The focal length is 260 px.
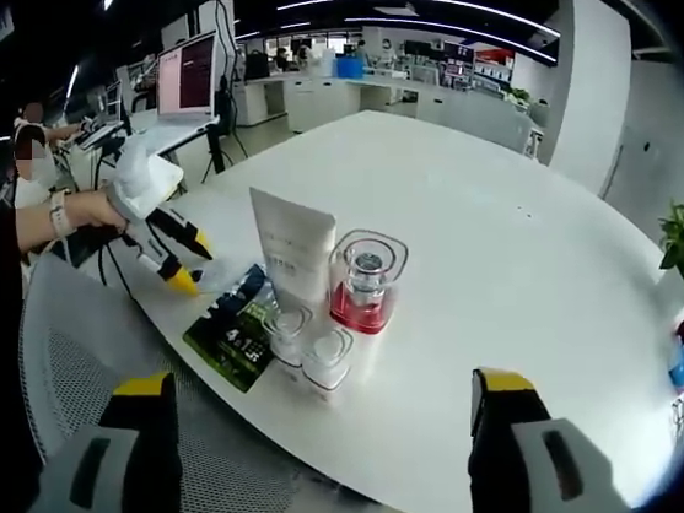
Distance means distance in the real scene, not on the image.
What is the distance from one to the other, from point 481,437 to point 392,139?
2.683ft

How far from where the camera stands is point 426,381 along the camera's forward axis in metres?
0.24

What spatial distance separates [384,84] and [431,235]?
7.712 feet

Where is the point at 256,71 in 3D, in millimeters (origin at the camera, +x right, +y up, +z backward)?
(-1111, 2508, -2697)

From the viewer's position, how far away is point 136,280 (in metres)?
0.32

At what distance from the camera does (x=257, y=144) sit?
268.3 centimetres

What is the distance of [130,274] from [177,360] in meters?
0.20

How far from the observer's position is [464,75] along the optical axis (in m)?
3.25

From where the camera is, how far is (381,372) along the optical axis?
245mm

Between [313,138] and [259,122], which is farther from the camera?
[259,122]

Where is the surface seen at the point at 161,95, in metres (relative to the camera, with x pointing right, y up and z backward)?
(-0.551, 0.512, -0.541)

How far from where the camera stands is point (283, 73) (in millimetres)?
2961

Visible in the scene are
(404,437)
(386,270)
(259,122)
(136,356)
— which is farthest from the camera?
(259,122)

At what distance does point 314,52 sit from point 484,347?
10.330 feet

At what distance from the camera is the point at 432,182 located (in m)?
0.54

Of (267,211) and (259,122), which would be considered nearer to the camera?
(267,211)

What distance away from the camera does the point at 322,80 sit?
2.34 m

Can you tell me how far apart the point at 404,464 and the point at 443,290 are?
8.75 inches

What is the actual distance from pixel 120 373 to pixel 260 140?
3.07m

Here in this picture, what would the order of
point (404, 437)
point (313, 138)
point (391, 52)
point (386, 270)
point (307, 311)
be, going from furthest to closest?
point (391, 52) → point (313, 138) → point (404, 437) → point (307, 311) → point (386, 270)

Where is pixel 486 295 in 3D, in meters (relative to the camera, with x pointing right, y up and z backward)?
(0.203, -0.053, -0.318)

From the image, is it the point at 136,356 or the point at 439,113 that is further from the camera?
the point at 439,113

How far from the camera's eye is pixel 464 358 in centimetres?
25.3
